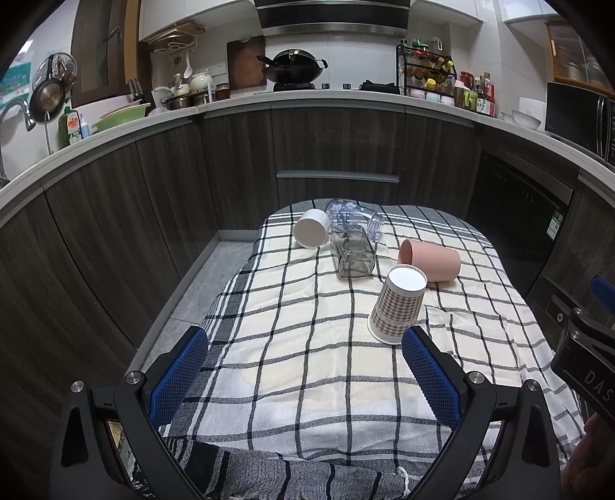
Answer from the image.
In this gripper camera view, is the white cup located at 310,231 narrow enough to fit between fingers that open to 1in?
no

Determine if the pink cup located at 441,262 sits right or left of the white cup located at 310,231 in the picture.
right

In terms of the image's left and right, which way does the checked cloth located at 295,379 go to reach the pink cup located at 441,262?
right

